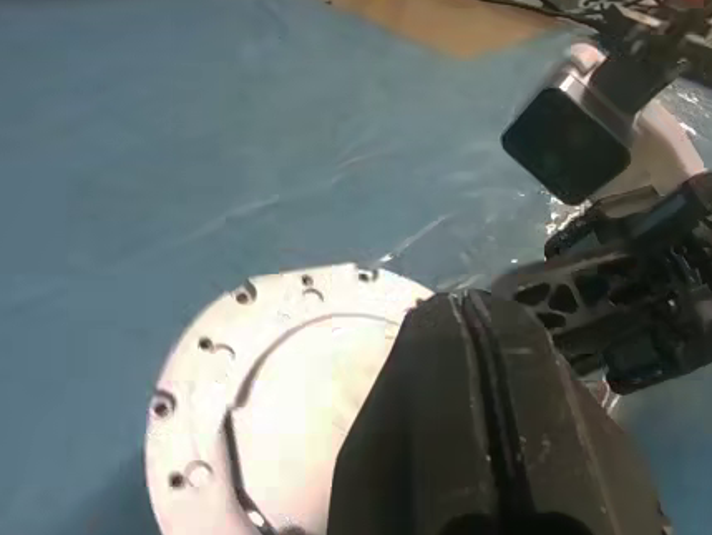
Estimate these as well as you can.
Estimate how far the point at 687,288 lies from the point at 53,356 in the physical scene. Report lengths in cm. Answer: 19.9 centimetres.
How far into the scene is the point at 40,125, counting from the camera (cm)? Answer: 32.5 centimetres.
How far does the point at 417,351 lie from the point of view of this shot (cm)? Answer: 7.8 centimetres.
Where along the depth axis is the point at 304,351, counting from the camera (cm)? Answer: 15.7 centimetres.
